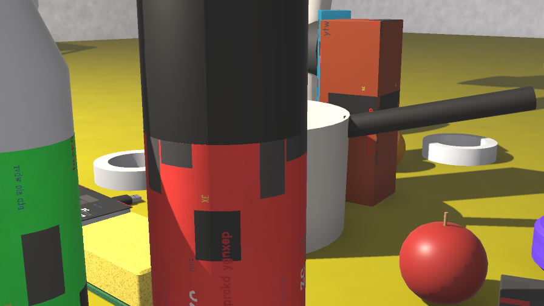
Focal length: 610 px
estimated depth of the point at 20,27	30.0 centimetres.
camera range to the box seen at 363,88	65.2 centimetres.
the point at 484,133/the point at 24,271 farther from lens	The point at 484,133.
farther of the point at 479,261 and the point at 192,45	The point at 479,261.
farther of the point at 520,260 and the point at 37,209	The point at 520,260.
